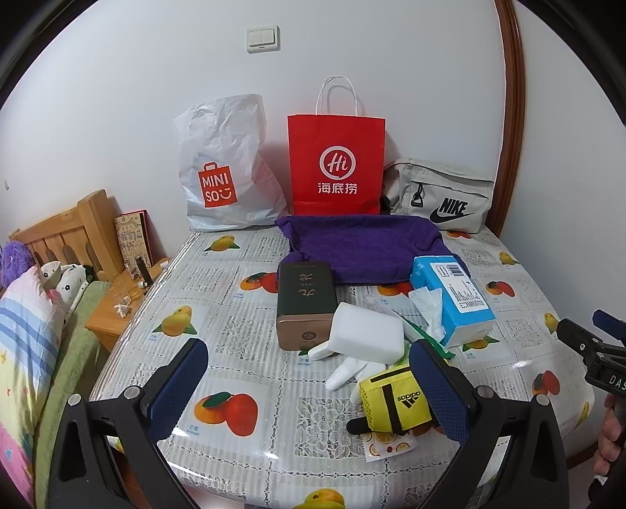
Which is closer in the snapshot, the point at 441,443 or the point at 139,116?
the point at 441,443

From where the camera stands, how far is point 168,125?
54.8 cm

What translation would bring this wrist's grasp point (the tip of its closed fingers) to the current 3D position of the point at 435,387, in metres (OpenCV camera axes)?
(0.051, 0.012, -0.051)

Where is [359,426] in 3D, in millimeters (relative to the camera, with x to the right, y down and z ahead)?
(57, 175, 227)

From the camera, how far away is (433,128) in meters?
0.558

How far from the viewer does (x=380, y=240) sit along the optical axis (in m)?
0.530

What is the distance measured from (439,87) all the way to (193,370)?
82.9 cm

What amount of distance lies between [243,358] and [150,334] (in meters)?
0.174

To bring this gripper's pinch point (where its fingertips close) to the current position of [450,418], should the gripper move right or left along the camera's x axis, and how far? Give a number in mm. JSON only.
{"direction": "right", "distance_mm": 51}

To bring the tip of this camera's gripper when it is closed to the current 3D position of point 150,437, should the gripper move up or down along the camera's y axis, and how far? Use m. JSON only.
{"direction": "down", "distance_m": 0.018}

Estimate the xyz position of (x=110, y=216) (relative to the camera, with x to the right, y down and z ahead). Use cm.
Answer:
(-76.4, -21.4, 67.3)

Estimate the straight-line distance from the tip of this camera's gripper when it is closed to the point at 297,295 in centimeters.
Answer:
18.6

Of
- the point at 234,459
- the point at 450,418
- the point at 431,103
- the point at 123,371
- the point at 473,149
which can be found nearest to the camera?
the point at 450,418

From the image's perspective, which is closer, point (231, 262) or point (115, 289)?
point (231, 262)

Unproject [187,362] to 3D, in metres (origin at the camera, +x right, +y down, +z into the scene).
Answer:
(-0.051, 0.038, 0.085)

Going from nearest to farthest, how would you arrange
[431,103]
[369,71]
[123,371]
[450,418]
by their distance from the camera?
[450,418], [123,371], [369,71], [431,103]

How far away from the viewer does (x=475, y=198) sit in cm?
53.9

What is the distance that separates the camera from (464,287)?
1.070ft

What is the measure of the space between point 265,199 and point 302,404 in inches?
17.54

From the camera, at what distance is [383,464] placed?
0.616 feet

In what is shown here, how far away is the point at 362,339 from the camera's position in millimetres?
242

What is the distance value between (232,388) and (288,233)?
0.329 metres

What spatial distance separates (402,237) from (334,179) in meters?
0.215

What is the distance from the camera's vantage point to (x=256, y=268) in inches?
18.26

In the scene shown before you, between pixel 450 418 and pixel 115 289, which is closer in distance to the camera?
pixel 450 418

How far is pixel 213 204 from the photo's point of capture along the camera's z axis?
513 millimetres

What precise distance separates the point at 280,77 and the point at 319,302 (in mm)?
602
